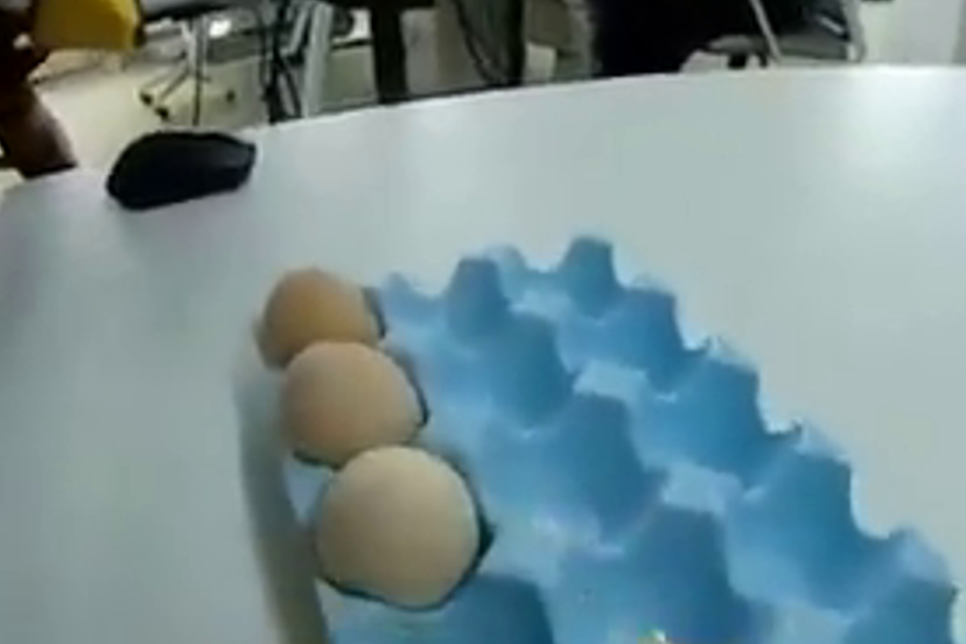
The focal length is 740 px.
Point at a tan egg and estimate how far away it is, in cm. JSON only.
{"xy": [344, 393], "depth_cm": 19.7}
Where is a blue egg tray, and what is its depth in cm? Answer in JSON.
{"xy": [656, 512], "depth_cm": 17.9}
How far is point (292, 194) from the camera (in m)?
0.426
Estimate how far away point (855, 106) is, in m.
0.570
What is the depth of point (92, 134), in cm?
271.9
